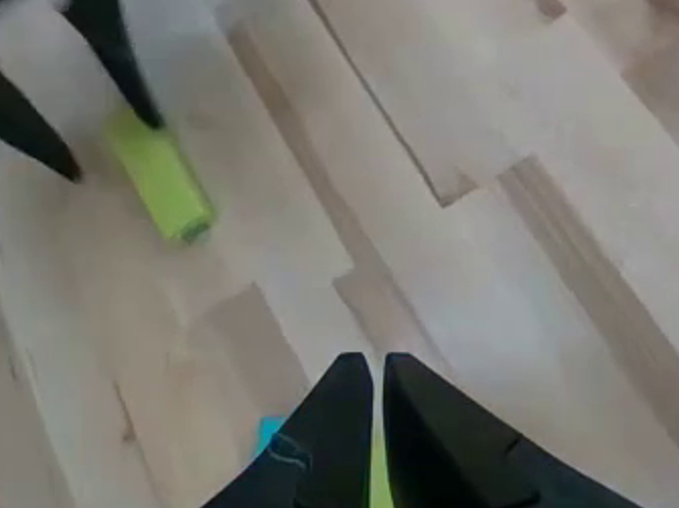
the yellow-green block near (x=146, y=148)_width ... 26 millimetres
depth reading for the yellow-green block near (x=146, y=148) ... 318 millimetres
